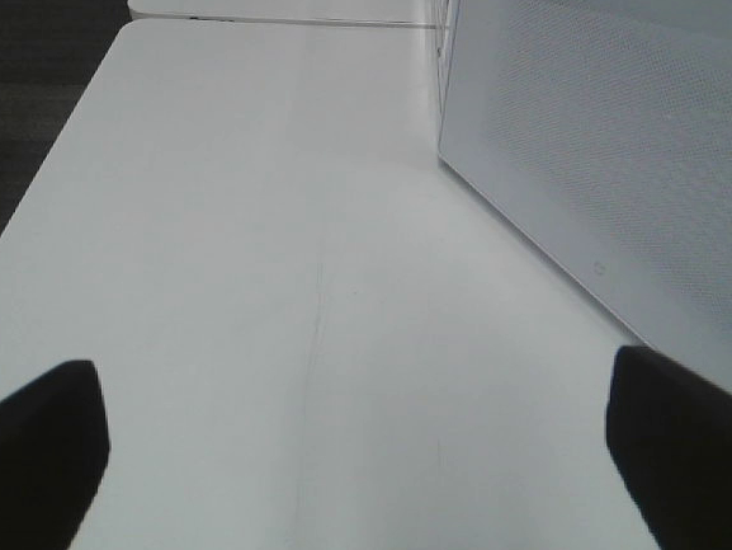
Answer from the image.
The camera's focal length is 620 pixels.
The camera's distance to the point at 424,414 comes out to 403 millimeters.
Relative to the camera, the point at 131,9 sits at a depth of 751 millimeters.
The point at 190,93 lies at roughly 636 millimeters from the camera.
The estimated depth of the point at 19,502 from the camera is 95 millimeters.
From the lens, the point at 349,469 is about 381 millimeters away.
